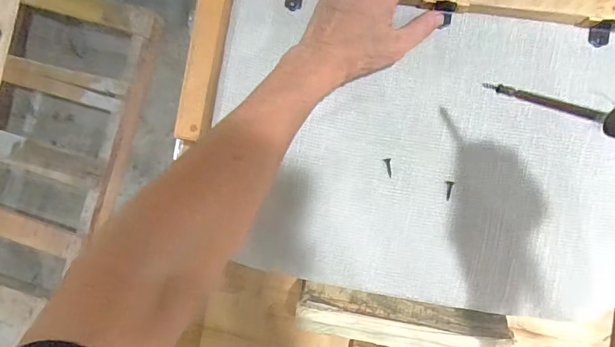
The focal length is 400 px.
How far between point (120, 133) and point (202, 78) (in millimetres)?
904

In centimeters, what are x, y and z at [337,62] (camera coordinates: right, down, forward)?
(2.7, -9.9, 35.3)

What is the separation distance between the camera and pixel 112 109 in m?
1.195

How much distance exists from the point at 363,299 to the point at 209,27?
1.063ft

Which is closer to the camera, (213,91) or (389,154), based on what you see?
(389,154)

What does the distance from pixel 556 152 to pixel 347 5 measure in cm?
24.0

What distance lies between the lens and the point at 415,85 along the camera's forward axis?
386mm

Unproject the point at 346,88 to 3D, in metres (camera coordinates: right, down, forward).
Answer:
(0.039, -0.084, 0.394)

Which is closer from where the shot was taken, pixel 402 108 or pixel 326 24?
pixel 326 24

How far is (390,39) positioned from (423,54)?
0.161 ft

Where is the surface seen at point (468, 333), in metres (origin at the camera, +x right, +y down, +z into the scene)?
(0.154, 0.153, 0.378)

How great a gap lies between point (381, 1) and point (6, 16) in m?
1.296

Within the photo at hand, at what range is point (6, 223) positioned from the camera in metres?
1.382

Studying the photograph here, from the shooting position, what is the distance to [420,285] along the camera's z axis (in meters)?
0.383

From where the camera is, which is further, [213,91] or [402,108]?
[213,91]

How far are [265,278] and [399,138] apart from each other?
23.2 centimetres

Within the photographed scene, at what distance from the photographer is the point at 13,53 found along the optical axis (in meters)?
1.233

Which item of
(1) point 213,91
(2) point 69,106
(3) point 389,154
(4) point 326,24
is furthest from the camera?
(2) point 69,106

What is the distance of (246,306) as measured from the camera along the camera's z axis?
1.576 ft

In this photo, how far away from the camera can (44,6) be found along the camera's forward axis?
1.267 m

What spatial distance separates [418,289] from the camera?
38.4cm

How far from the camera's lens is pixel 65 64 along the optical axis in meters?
1.359

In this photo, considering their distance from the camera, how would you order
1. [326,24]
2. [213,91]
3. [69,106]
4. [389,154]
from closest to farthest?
[326,24] < [389,154] < [213,91] < [69,106]
